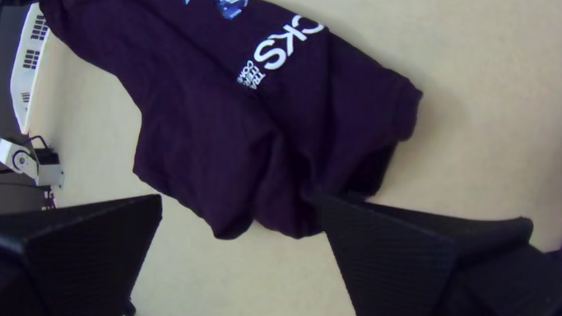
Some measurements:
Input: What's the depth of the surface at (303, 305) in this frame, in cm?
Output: 26.7
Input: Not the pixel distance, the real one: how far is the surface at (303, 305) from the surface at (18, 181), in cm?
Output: 149.5
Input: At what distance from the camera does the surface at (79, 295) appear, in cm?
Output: 5.2
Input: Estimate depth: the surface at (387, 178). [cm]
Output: 22.7
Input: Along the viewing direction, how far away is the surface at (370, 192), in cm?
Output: 21.1
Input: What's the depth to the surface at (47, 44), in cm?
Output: 50.8
